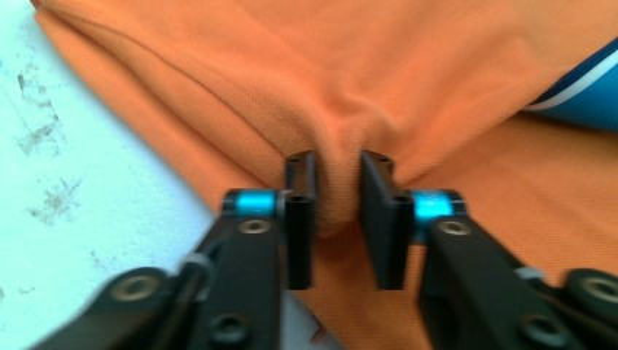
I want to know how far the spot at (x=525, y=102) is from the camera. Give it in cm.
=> 11.0
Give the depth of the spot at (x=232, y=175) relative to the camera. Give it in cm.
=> 11.0
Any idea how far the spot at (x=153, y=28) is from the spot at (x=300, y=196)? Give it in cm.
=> 12.3
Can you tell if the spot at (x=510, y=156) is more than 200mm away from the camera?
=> no
